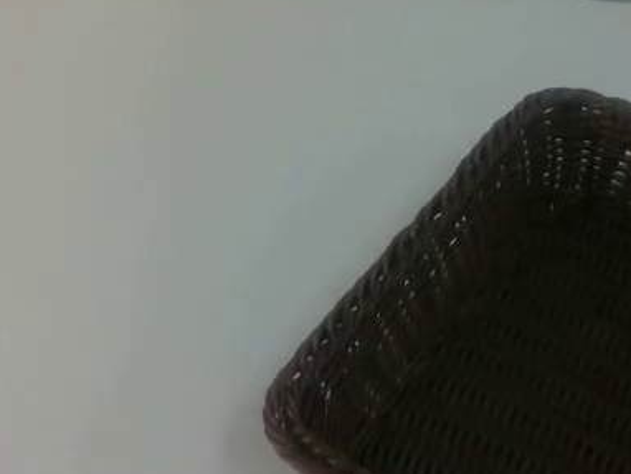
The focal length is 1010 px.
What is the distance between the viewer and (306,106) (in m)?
0.659

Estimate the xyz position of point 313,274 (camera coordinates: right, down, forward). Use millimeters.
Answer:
(-1, 21, 555)

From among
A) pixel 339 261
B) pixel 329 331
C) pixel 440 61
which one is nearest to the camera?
pixel 329 331

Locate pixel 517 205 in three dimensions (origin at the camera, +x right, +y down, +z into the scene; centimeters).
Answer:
(11.5, -1.8, 57.0)

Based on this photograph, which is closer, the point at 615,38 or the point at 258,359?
the point at 258,359

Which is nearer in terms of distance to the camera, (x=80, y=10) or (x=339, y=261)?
(x=339, y=261)

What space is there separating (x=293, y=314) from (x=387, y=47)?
0.250 meters

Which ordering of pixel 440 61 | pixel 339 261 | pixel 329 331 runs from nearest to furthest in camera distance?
pixel 329 331
pixel 339 261
pixel 440 61

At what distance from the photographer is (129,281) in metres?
0.551

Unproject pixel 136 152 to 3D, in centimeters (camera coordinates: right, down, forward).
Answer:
(-10.7, -5.0, 62.5)

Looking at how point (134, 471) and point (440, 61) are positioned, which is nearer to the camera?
point (134, 471)

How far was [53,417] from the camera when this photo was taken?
0.490 m

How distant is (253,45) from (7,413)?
32.0 centimetres

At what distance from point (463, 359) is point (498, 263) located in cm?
7.1

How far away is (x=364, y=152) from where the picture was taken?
0.628 metres

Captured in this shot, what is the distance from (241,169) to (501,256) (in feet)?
0.546

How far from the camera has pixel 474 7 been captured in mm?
743

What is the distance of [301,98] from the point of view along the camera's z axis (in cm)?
66.5

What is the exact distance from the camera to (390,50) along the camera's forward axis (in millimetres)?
705

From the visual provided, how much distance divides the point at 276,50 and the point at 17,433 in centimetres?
33.0

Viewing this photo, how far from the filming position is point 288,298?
0.544 m

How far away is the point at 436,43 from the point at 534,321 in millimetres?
259

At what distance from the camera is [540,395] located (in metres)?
0.493
